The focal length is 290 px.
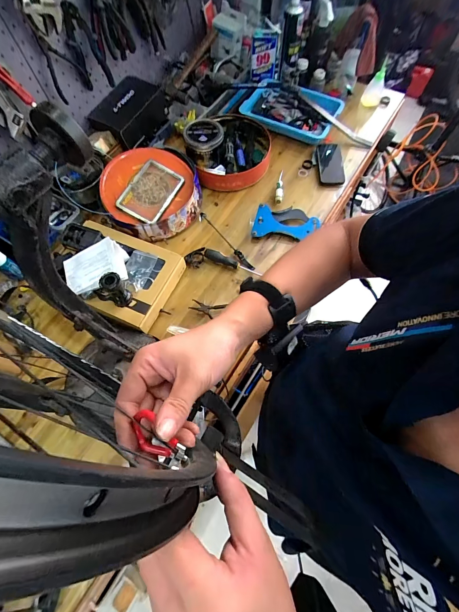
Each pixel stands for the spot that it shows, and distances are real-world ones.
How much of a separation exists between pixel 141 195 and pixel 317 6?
1.019 m

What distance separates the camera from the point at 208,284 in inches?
31.41

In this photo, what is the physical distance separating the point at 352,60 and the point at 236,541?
1571mm

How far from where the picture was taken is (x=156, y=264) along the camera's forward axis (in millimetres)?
757

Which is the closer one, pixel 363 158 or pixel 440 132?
pixel 363 158

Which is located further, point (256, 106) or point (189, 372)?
point (256, 106)

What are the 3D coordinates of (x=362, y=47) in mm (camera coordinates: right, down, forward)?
(516, -1004, 1117)

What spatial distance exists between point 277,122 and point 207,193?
38.6cm

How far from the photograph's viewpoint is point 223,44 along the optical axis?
1.050 m

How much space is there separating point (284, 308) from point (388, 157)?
189.0 centimetres

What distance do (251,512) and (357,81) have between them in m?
1.554

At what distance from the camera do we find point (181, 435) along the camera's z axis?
237mm

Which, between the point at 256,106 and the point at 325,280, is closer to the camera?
the point at 325,280

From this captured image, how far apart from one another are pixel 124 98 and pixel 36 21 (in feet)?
0.903

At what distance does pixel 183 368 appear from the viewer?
24.7 cm

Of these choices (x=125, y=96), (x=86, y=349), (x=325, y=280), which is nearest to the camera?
(x=325, y=280)

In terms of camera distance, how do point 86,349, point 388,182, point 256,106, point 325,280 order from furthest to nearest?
point 388,182
point 256,106
point 86,349
point 325,280

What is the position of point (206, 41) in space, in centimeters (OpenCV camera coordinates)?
(-8.9, -104.4, 113.4)

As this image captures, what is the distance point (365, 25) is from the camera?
1.058 meters

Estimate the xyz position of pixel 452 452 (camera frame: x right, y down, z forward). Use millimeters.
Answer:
(139, 91, 179)

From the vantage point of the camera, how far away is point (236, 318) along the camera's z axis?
0.950 feet

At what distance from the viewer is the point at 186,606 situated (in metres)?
0.150

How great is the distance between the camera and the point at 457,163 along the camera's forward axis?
7.021ft
